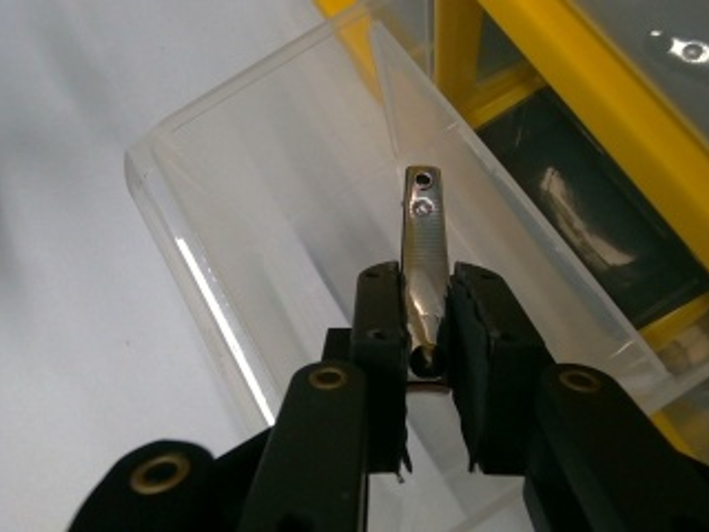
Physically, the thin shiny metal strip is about 4.0 centimetres in length.
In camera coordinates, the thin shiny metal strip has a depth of 9.3 centimetres.
